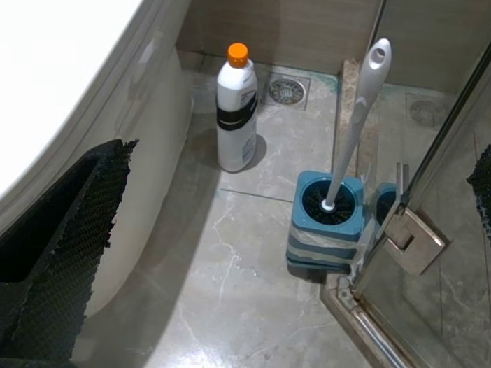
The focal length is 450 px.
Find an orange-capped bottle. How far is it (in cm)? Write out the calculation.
Location: (236, 112)
Edge pixels: (216, 108), (257, 108)
Apparent span = 257 − 216 = 41 px
True span ≈ 7.0 cm
Distance from the camera = focal length × true span ÷ apparent span = 450 × 7.0 ÷ 41 = 76.8 cm
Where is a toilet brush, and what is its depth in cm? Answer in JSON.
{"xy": [357, 117], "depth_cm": 48.6}
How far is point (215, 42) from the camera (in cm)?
102.9
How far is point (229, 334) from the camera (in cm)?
69.3
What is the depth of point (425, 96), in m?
0.425
